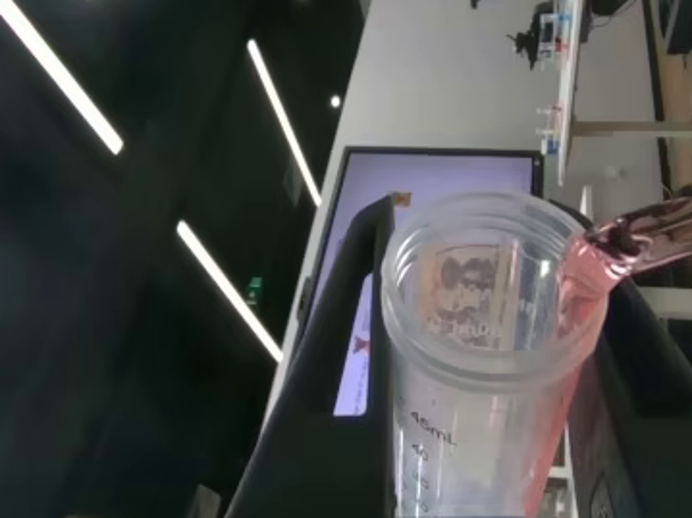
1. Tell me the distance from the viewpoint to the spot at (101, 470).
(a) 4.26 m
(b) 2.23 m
a
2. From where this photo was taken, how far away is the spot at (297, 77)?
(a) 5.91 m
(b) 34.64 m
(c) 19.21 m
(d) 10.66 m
a
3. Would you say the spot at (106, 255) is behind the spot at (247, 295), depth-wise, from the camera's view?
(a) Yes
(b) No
b
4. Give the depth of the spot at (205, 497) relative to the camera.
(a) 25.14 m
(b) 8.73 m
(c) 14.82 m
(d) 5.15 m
d
